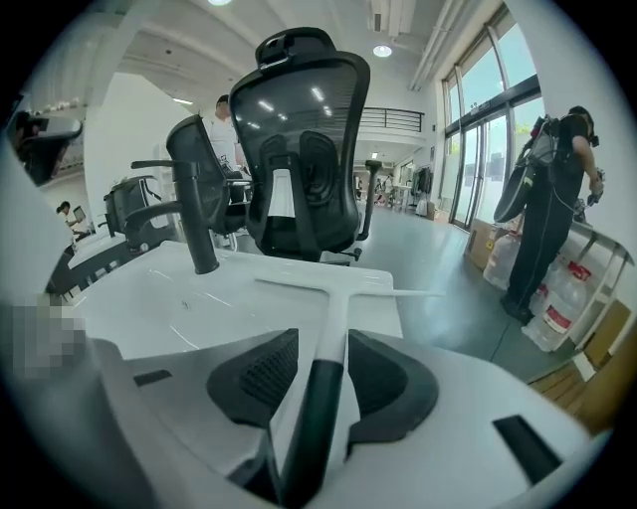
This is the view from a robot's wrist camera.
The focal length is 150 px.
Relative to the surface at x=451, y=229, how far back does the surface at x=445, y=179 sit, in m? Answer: 0.64 meters.
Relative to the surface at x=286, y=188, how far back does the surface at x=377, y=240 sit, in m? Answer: 1.41 meters.
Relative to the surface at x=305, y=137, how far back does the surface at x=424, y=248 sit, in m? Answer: 1.25 meters.
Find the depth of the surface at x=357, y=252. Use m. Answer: 0.76 meters.
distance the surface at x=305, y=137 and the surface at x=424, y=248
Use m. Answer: 1.87 meters.
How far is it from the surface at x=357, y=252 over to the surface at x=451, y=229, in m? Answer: 3.26 meters.
